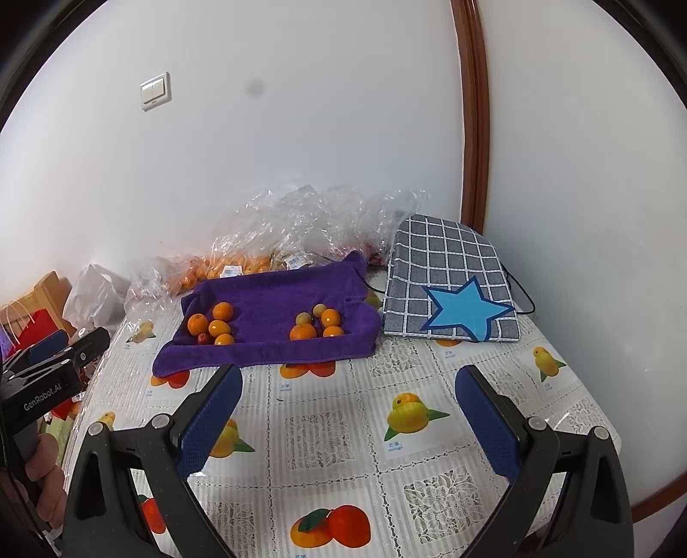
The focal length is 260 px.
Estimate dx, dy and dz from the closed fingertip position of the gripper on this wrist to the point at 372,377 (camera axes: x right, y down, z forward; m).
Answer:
(0.032, 0.085, 0.230)

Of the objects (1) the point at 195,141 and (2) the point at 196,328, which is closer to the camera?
(2) the point at 196,328

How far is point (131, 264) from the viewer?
24.22 inches

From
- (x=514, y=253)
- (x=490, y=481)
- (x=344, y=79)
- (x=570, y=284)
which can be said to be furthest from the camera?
(x=514, y=253)

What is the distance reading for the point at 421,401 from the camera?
12.58 inches

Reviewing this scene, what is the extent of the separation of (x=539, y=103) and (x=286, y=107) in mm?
571

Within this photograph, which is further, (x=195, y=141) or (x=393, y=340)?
(x=195, y=141)

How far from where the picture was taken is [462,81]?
0.494 meters

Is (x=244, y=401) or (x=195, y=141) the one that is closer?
(x=244, y=401)

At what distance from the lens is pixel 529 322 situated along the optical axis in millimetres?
417

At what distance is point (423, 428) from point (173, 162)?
76.9 cm

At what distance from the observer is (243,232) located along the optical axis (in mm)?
604

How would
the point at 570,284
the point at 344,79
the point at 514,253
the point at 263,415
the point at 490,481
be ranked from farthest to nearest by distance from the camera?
the point at 514,253, the point at 344,79, the point at 570,284, the point at 263,415, the point at 490,481

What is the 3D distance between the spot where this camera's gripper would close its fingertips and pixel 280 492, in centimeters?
22.5

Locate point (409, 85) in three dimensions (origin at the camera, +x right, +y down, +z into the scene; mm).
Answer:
(152, -517, 503)

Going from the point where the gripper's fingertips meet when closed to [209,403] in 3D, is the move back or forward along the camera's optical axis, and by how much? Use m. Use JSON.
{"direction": "back", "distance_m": 0.049}

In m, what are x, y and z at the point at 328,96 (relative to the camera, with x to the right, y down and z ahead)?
(-0.049, -0.461, 0.501)

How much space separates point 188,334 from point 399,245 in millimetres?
451

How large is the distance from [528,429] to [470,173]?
724 mm

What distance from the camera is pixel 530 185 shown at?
0.451 m

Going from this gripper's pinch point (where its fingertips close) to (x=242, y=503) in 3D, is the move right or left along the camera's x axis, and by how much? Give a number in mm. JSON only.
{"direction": "left", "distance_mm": 123}

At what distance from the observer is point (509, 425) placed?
0.065 metres

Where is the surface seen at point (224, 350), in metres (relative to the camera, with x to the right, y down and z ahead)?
(-0.193, 0.092, 0.370)

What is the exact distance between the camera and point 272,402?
1.082ft

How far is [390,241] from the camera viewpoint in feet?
1.722

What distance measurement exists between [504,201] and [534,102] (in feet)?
0.906

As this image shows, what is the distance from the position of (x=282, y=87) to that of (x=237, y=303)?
511 millimetres
